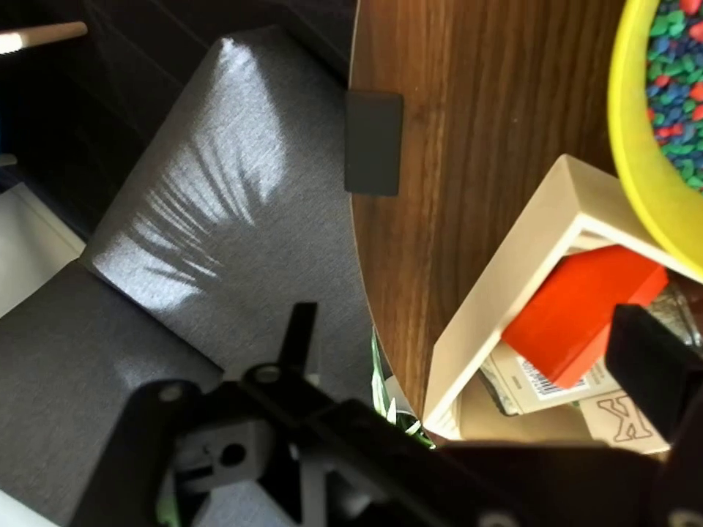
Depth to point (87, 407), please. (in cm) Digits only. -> 113.5
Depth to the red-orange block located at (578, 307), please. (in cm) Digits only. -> 20.6
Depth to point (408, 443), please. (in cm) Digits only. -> 8.7
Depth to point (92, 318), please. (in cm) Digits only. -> 121.4
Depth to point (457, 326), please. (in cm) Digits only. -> 28.4
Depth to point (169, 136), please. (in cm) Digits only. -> 104.7
